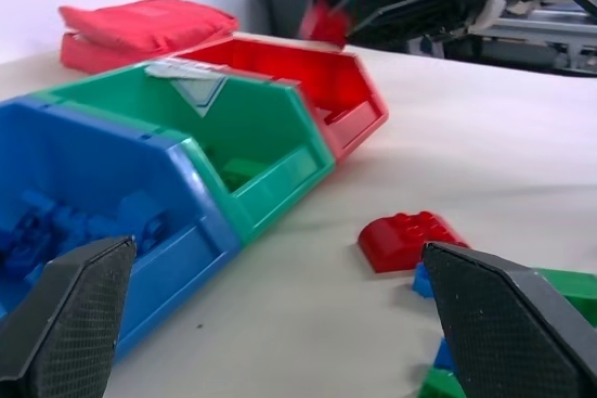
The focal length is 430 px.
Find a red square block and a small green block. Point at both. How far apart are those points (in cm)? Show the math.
Red square block: at (391, 241), depth ≈ 25.8 cm
Small green block: at (576, 287), depth ≈ 20.9 cm
Difference in the image plane ≈ 8.0 cm
Depth difference = 25.8 − 20.9 = 4.9 cm
Total distance = √(difference in the image plane² + depth difference²) = √(8.0² + 4.9²) = 9.4 cm
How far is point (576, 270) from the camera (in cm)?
25.7
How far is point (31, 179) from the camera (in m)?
0.290
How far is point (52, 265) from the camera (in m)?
0.078
